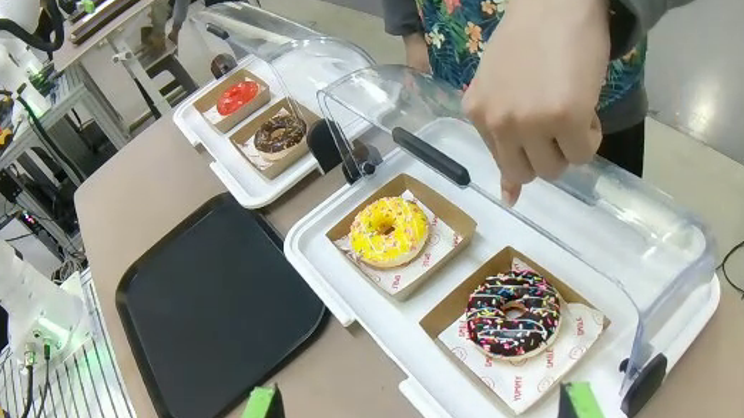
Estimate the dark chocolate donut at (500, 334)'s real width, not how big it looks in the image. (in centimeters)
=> 8.7
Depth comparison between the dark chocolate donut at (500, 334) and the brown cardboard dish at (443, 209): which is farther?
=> brown cardboard dish
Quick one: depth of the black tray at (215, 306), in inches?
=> 26.1
